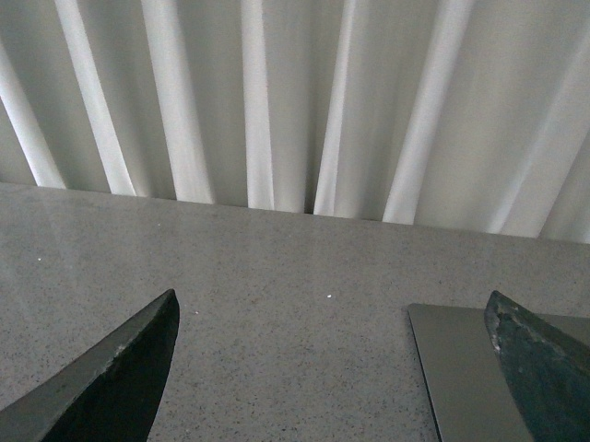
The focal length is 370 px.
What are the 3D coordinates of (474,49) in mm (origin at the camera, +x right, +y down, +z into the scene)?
(255, -251, 516)

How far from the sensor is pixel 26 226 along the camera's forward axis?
62.8 centimetres

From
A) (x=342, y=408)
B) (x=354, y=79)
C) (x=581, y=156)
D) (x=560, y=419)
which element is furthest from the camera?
(x=581, y=156)

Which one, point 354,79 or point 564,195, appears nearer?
point 354,79

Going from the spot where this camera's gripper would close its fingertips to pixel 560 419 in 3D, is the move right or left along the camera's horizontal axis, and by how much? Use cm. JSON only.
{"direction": "right", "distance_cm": 4.6}

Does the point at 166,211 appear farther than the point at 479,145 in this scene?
Yes

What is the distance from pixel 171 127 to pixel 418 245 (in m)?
0.469

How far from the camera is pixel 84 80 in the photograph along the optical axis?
0.601m

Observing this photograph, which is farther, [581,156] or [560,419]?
[581,156]

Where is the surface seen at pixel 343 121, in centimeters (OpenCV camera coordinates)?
(7.6, -16.3, 57.0)

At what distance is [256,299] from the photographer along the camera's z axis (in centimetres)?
49.2

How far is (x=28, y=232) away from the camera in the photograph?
611 mm

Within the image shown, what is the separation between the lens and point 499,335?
0.308 ft

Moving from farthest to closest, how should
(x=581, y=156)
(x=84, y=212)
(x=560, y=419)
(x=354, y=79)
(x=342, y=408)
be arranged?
(x=84, y=212) > (x=581, y=156) > (x=354, y=79) > (x=342, y=408) > (x=560, y=419)

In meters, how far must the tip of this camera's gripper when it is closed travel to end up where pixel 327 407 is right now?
0.310

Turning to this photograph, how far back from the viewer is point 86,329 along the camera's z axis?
440 millimetres

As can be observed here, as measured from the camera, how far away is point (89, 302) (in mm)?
477

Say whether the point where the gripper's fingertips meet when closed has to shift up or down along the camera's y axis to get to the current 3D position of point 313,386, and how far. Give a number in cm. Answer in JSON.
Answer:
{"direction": "down", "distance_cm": 14.7}

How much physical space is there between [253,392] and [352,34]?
46.4 centimetres

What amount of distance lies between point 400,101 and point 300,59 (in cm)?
17.3

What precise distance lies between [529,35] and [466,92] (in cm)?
10.2

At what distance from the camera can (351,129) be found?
0.582 metres

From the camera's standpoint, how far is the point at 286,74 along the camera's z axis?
550 mm

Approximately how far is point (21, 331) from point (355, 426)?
39.8cm

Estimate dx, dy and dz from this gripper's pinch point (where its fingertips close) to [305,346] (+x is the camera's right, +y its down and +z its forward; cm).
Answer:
(0.4, 11.9, 32.8)

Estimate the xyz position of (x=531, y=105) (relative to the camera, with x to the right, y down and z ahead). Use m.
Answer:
(0.358, -0.183, 0.549)

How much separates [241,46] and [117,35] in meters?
0.210
